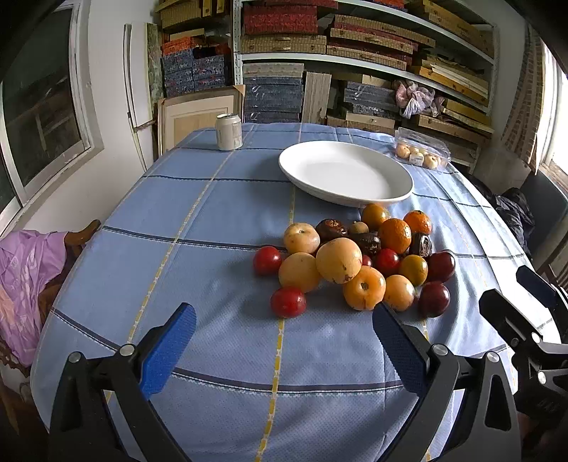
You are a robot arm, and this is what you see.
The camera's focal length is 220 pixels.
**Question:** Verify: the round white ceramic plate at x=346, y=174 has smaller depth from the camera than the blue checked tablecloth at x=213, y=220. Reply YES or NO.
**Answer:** NO

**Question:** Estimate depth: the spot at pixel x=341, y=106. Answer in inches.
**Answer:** Maybe 49.1 in.

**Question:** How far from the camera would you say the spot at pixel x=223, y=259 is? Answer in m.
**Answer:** Close to 0.255 m.

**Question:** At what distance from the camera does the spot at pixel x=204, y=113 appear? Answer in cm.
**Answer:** 117.3 cm.

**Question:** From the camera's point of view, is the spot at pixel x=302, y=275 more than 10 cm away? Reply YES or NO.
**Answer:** YES

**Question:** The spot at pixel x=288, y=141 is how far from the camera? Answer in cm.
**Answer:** 54.5 cm, roughly.

